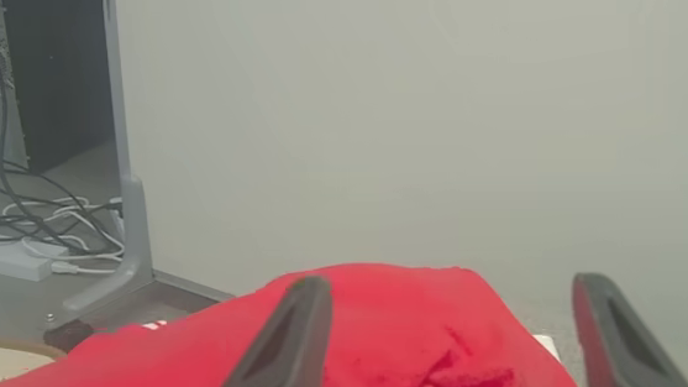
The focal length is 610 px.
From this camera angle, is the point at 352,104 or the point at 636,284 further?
the point at 352,104

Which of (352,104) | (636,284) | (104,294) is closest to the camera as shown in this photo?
(636,284)

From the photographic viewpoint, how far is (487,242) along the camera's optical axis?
0.76 m

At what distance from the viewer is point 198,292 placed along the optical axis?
1.07 metres

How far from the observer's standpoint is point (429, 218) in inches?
31.41

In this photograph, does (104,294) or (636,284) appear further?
(104,294)

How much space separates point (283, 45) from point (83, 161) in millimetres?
1166

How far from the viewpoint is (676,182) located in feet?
2.04

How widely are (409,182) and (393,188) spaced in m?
0.03

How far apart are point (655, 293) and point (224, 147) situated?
2.072ft

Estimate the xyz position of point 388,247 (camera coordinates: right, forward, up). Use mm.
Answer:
(63, 841, -75)

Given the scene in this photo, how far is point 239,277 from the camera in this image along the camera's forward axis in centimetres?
101.0

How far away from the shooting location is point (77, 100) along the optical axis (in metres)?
1.79

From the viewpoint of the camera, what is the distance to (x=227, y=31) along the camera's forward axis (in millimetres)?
875

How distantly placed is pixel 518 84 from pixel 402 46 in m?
0.15

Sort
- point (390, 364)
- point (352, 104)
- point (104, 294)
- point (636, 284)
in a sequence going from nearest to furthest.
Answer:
point (390, 364)
point (636, 284)
point (352, 104)
point (104, 294)

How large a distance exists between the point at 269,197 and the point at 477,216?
1.052 ft

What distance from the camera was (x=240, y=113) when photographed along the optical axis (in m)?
0.91

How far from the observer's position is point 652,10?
1.937 feet

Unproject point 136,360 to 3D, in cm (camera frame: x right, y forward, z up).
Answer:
(-7.7, 24.1, -6.3)

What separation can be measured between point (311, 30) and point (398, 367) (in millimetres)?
672

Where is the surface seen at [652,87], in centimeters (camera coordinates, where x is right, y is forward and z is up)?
(32.7, 60.9, 11.6)
